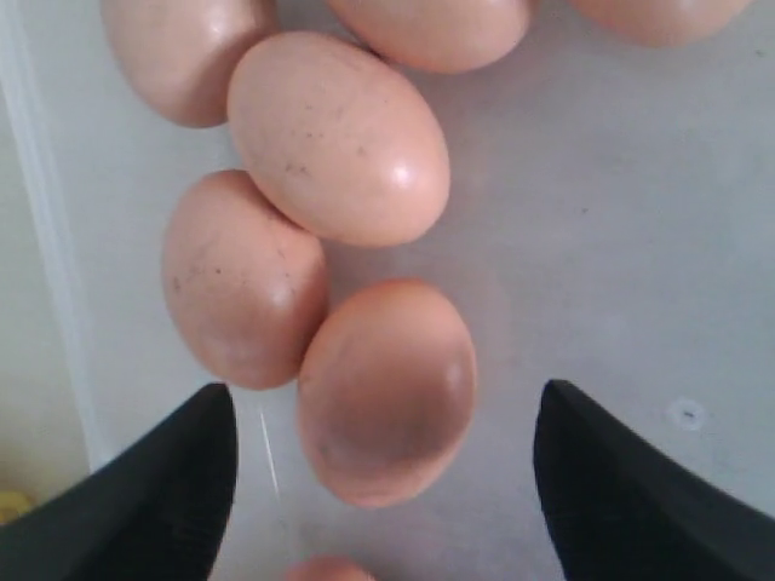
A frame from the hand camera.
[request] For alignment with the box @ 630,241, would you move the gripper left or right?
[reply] right
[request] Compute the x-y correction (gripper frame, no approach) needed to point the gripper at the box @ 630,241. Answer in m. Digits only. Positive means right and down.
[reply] 0.061, -0.026
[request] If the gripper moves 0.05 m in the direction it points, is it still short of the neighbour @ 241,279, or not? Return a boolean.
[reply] false
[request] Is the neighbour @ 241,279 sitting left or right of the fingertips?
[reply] left
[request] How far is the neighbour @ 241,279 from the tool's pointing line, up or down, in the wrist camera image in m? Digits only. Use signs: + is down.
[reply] -0.019
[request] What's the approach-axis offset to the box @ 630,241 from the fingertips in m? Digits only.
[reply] 0.038
